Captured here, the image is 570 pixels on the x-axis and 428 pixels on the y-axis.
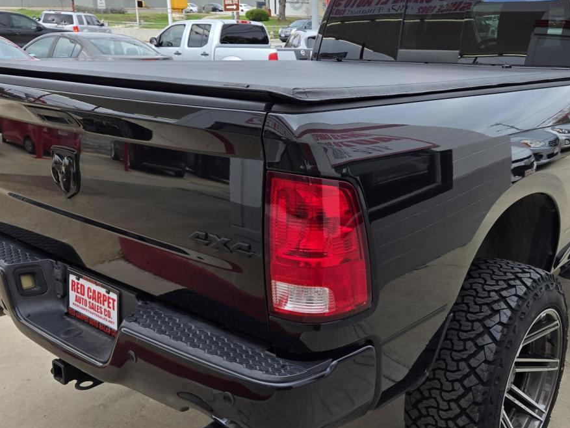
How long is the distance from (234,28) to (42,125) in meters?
13.2

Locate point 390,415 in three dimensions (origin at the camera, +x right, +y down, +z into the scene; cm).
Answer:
(50, 95, 286)

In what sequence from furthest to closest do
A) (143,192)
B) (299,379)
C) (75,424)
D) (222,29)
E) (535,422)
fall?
(222,29) > (75,424) > (535,422) > (143,192) > (299,379)

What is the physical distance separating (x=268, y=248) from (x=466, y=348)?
0.89m

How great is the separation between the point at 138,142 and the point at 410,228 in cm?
83

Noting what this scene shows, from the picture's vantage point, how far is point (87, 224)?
2151 millimetres

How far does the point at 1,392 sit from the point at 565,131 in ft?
9.64

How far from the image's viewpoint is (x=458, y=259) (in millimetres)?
1945

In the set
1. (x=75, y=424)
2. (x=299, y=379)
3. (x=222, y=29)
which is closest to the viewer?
(x=299, y=379)

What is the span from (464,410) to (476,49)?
79.4 inches

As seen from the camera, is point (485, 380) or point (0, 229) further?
point (0, 229)

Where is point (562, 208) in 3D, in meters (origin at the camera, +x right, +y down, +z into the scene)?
(1.20, -0.02, 2.55)

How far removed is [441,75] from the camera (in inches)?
96.5

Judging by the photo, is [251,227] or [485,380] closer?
[251,227]

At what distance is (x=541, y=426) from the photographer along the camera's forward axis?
2410 millimetres

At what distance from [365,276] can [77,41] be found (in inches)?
426

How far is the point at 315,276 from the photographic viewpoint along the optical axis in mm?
1554

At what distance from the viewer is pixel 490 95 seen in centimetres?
213

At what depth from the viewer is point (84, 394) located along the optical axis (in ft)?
10.3

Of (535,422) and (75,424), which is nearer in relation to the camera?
(535,422)

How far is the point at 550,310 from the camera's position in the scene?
2.30m

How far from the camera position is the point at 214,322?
182 centimetres

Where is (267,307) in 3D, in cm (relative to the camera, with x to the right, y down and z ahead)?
(-4, 25, 164)
